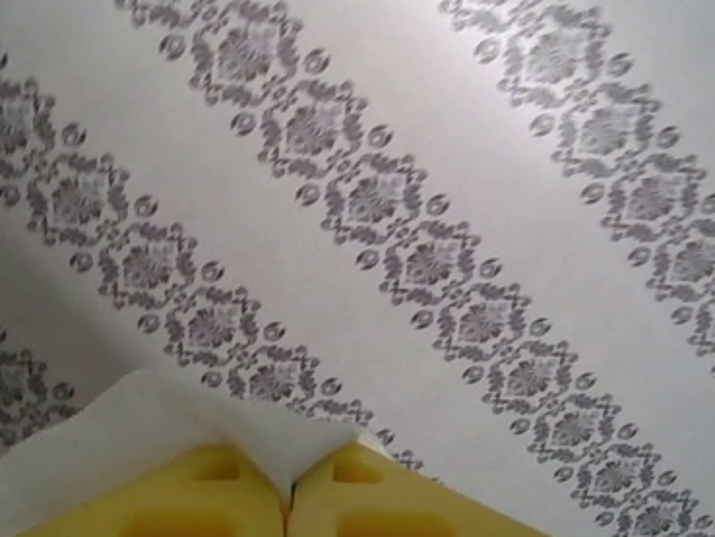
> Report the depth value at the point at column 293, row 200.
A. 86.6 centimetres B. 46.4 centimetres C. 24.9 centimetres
B. 46.4 centimetres
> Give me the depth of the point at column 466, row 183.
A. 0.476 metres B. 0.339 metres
A. 0.476 metres
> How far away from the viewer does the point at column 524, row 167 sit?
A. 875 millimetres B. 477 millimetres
B. 477 millimetres
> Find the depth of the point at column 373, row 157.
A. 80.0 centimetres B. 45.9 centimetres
B. 45.9 centimetres
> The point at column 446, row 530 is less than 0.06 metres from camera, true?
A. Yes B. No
B. No
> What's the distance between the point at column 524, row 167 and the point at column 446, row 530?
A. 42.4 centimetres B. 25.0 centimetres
A. 42.4 centimetres
